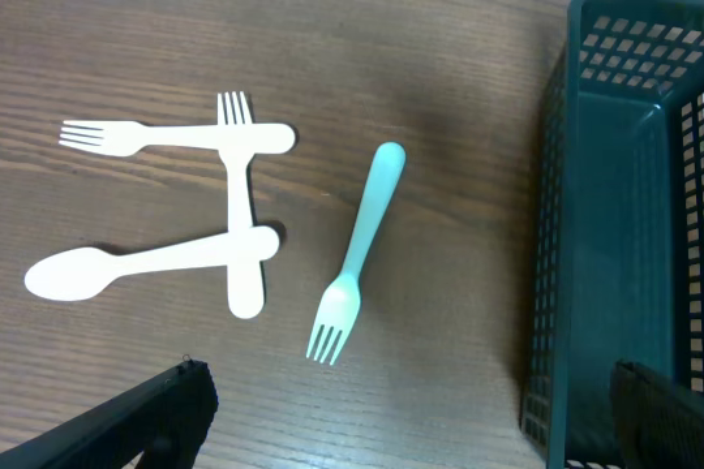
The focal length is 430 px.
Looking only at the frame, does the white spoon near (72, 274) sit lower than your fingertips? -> no
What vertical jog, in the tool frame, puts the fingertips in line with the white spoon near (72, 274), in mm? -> 69 mm down
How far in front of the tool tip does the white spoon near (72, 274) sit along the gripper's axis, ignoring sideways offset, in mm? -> 160 mm
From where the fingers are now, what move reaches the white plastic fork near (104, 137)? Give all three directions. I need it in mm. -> 216 mm to the left, 3 mm up, 229 mm forward
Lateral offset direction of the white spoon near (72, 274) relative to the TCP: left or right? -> left
